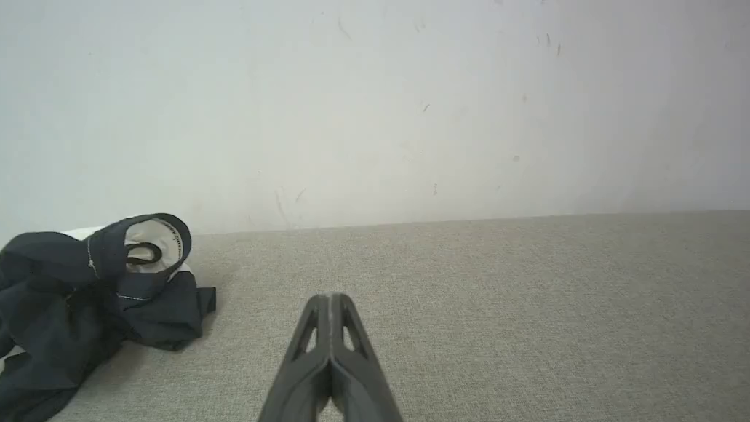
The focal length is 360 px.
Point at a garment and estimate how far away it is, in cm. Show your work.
Pixel: (73, 295)
Opposite edges: (29, 233), (100, 363)
Apparent span = √((100 − 29)² + (363 − 233)²) = 148 px
Actual span ≈ 11.1 cm
Depth = focal length × actual span / apparent span = 360 × 11.1 / 148 = 27.0 cm
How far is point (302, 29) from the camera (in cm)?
47.9
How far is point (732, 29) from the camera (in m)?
0.47
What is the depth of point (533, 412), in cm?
23.3
